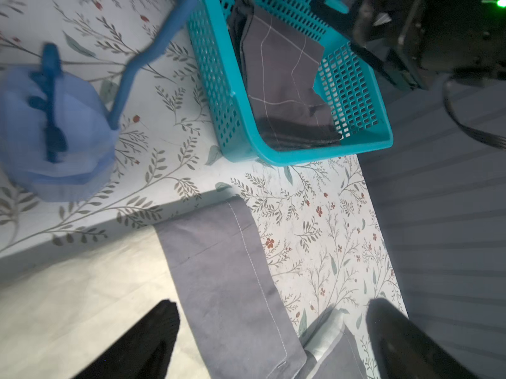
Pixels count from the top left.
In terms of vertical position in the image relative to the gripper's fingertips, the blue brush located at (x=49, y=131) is further up.
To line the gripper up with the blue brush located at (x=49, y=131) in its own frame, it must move 0.06 m up.
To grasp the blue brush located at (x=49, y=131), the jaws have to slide left.
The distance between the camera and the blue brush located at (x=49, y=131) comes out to 0.10 m.
